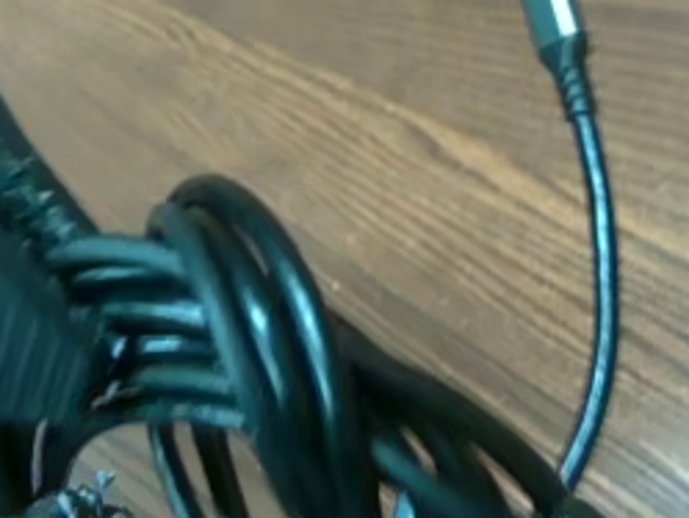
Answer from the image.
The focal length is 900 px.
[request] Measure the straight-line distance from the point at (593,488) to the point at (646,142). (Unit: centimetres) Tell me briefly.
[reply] About 13.0cm apart.
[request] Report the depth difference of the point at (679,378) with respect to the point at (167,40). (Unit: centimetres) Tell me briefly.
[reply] I'd say -24.0cm.
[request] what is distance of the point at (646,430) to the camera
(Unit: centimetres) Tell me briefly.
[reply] Roughly 29.4cm.
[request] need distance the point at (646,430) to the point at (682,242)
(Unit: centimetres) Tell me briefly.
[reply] ~6.8cm
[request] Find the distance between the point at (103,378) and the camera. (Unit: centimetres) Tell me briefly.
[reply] It's about 12.2cm away.
